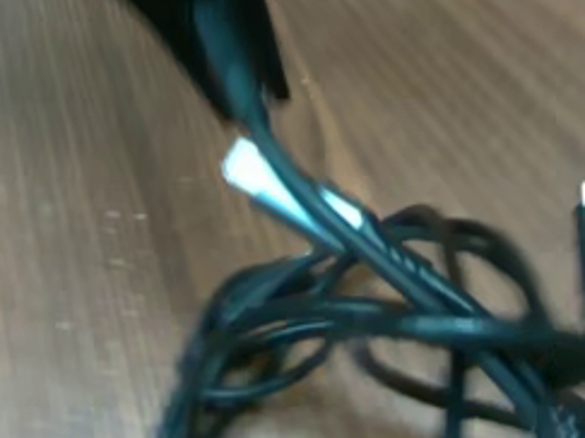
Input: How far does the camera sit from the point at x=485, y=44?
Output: 32.6cm
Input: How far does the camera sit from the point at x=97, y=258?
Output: 29.0cm
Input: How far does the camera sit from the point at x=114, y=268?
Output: 28.8cm
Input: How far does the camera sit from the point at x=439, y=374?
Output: 26.1cm
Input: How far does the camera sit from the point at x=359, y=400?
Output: 25.8cm
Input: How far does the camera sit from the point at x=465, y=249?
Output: 27.9cm
